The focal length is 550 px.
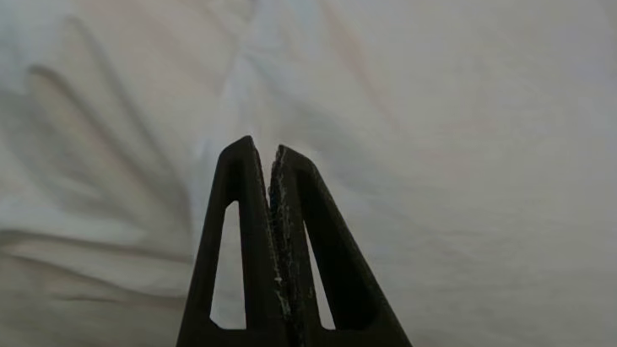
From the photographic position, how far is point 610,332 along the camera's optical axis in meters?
0.236

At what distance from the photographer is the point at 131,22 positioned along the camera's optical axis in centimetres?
31.4

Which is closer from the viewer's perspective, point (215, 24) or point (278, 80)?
point (278, 80)

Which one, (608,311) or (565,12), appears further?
(565,12)

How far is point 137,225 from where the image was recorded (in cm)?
33.4

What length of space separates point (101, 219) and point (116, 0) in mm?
137

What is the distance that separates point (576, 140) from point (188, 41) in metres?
0.211

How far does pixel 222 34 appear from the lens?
34.4 centimetres

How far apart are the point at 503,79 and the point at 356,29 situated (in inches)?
3.05

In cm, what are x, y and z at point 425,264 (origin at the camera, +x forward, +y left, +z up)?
(24.2, -4.9, -3.9)

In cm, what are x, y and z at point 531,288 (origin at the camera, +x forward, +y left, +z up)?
(23.9, -9.0, -4.8)

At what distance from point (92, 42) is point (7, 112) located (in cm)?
8.1

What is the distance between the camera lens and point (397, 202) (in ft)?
0.811

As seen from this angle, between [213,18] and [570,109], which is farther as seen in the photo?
[213,18]

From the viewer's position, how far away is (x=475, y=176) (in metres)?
0.251

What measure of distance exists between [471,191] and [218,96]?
143 mm

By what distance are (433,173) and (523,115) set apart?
0.182ft

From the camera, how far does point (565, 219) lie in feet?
0.812

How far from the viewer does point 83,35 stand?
0.980 ft

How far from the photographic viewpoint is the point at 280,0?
13.24 inches

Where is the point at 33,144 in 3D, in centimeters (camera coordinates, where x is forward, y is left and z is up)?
(32.6, 17.5, 1.9)
